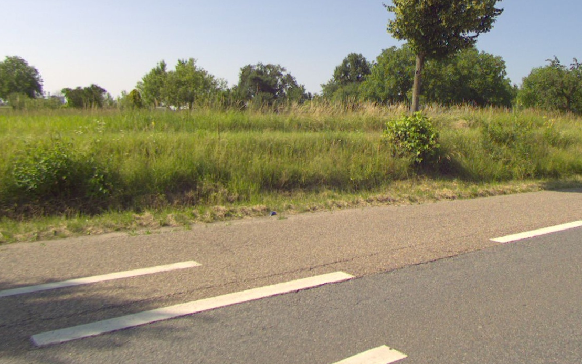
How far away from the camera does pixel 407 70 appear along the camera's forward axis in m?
65.9

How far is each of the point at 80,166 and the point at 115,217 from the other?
204 cm

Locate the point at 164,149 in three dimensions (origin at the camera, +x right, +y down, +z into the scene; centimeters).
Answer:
(-273, -68, 1153)

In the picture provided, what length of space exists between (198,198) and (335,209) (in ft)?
9.32

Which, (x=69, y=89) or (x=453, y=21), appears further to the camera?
(x=69, y=89)

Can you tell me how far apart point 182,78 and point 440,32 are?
120 feet

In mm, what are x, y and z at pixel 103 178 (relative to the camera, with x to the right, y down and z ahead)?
(-3539, -72, 10173)

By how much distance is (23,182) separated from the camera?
9404mm

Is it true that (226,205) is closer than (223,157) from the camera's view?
Yes

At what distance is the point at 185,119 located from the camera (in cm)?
1826

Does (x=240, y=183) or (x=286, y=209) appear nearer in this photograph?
(x=286, y=209)

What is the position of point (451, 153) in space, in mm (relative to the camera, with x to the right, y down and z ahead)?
(5089, -871, 16191)

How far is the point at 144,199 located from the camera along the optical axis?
33.3 ft

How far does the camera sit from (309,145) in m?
13.8

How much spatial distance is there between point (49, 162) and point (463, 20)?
1054 cm

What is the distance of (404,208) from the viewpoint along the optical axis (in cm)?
1033

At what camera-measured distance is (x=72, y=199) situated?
9.75m

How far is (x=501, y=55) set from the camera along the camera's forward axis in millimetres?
74532

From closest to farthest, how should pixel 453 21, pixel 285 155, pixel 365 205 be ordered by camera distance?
pixel 365 205
pixel 285 155
pixel 453 21

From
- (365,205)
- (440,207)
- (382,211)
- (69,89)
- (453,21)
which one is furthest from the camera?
(69,89)

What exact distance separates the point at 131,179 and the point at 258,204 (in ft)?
8.20

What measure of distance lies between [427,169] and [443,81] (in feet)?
177

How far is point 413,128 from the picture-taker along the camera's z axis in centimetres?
1469
